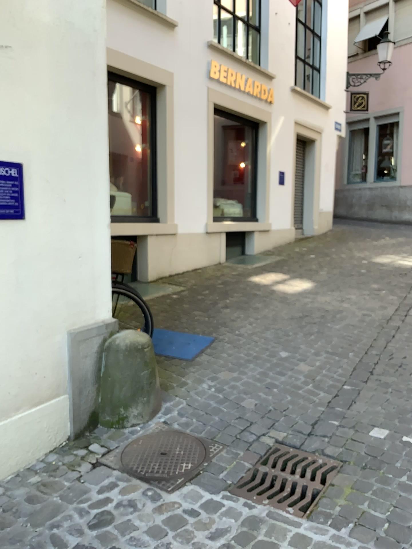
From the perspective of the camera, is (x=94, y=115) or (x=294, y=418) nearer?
(x=94, y=115)

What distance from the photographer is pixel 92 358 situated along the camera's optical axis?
110 inches

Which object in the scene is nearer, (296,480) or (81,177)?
(296,480)

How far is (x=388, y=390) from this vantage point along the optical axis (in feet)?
10.4

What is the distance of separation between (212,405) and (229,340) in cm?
115

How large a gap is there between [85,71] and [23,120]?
21.2 inches

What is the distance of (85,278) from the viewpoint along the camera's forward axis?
9.01 ft

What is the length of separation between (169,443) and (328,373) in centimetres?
143

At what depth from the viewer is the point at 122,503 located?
84.0 inches

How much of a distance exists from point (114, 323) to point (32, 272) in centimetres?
75

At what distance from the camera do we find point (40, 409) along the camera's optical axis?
251 cm

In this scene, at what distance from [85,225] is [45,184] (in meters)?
0.37

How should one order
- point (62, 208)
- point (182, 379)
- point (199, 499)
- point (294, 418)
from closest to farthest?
1. point (199, 499)
2. point (62, 208)
3. point (294, 418)
4. point (182, 379)

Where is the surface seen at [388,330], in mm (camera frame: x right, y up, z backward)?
(1736, -549, -4410)

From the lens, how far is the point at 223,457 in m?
2.51

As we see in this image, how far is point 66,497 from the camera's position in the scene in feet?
7.17

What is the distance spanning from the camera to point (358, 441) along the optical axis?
2584 millimetres

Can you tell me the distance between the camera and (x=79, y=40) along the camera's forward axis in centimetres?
255

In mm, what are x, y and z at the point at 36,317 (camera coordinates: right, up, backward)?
(-902, -236, -2441)

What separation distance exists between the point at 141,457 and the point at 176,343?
1592 mm

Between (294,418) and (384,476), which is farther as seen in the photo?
(294,418)

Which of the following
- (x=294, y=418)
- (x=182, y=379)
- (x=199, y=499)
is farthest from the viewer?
(x=182, y=379)

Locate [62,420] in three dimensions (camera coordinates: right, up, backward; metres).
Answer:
(-0.83, -0.85, -2.65)
